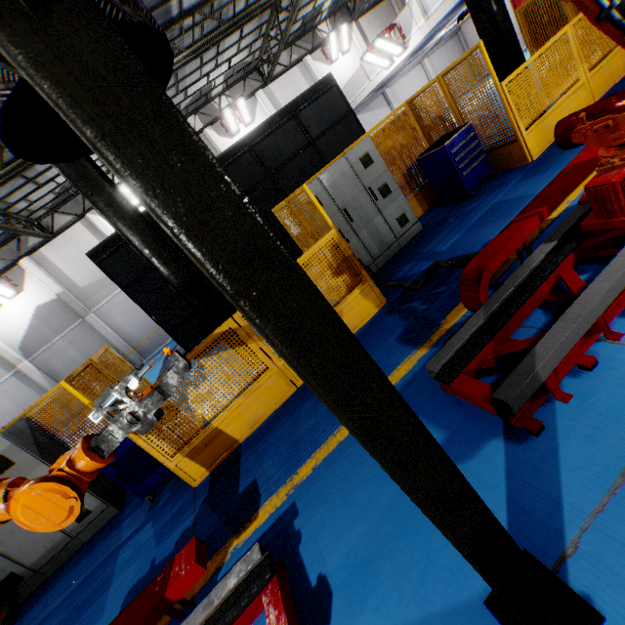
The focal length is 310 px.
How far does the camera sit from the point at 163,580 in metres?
2.48

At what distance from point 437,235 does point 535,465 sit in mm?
4732

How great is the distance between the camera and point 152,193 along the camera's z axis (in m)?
0.67

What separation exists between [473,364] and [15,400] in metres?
23.0

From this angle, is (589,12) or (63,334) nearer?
(589,12)

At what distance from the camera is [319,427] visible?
3748mm

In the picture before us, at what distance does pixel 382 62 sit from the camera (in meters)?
15.8

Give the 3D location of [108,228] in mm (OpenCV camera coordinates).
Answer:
(-11229, -4659, 17234)

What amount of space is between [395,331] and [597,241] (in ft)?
7.42

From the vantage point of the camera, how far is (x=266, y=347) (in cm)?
454

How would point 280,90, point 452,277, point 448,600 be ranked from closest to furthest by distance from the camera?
point 448,600, point 452,277, point 280,90

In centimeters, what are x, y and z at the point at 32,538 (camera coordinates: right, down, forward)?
(-446, 360, 498)

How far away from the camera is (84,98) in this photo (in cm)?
61

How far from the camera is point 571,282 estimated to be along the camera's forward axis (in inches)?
111

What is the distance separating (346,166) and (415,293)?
9.58ft

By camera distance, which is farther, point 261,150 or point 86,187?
point 261,150

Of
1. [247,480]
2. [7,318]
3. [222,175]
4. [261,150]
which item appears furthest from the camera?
[7,318]

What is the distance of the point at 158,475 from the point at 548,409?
5.19 meters

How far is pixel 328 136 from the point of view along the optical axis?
11148 mm

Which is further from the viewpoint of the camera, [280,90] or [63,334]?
[280,90]

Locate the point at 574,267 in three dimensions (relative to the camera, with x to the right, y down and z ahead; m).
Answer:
(2.66, -0.46, 3.17)

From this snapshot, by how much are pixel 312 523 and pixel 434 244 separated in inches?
192

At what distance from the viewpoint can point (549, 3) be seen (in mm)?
7352
